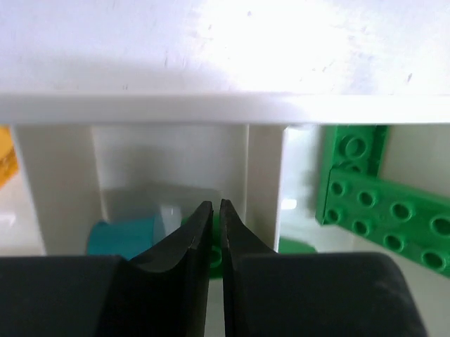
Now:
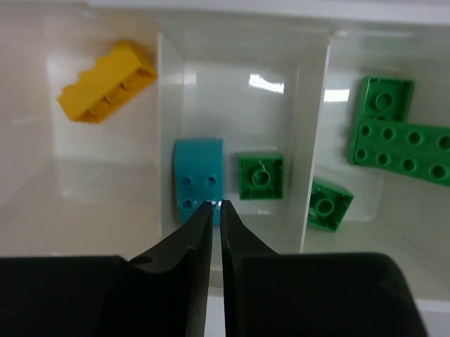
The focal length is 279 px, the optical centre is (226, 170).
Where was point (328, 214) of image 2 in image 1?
hidden
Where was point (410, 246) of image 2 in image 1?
hidden
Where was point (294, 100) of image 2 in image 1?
[244, 149]
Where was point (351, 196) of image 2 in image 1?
hidden
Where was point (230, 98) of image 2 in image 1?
[163, 155]
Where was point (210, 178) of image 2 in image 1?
hidden
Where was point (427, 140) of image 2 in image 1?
[417, 218]
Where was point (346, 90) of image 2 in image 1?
[309, 131]
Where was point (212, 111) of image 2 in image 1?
[141, 174]
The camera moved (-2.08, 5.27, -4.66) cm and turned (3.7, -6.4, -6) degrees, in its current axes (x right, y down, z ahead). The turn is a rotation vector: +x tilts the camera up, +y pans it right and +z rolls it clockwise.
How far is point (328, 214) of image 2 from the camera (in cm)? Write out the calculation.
Same point in image 1: hidden, so can't triangulate
Estimated depth ≈ 20.1 cm
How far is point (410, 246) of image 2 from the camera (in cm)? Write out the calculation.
Same point in image 1: hidden, so can't triangulate
Estimated depth ≈ 18.3 cm
